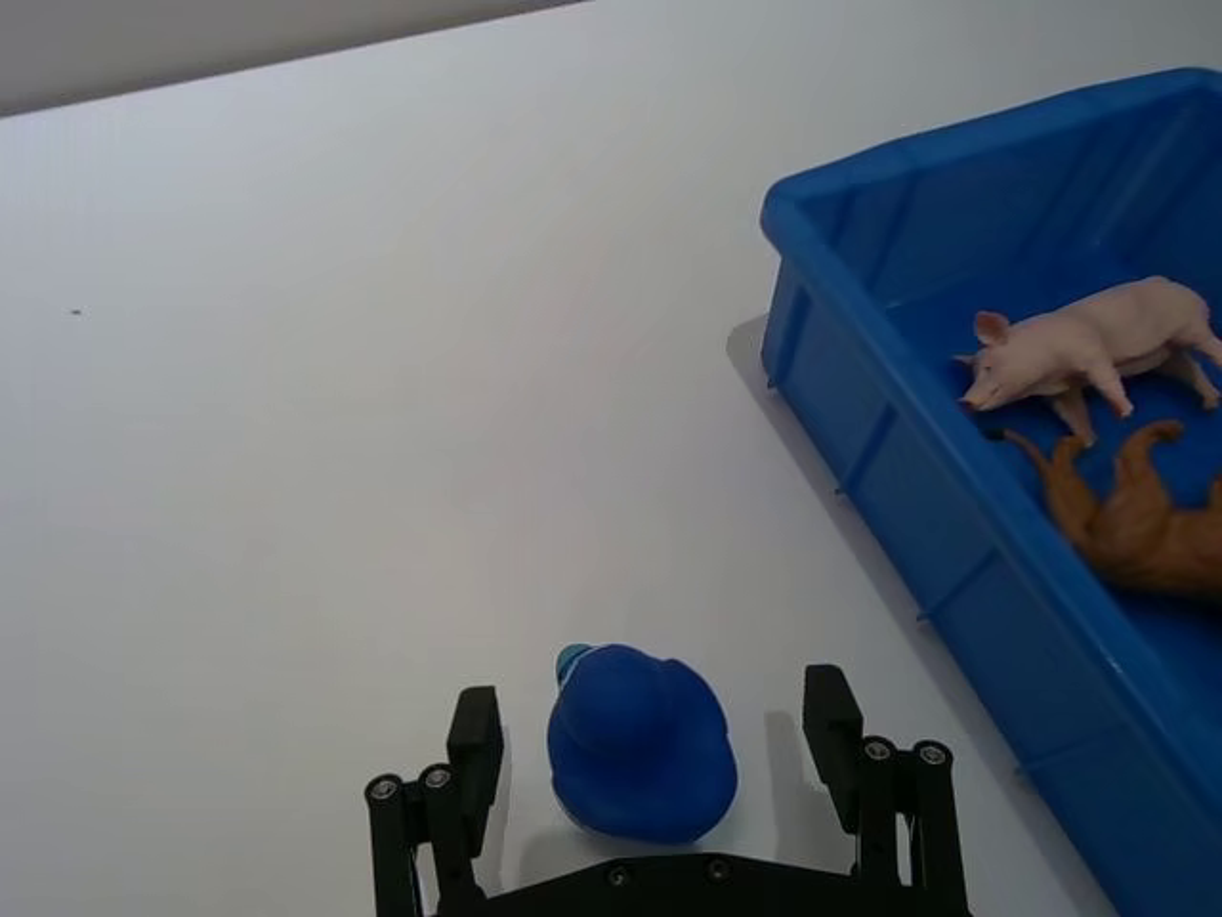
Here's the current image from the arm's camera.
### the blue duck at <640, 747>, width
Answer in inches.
Roughly 2 in.

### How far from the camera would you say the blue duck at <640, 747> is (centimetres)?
Looks like 16 cm.

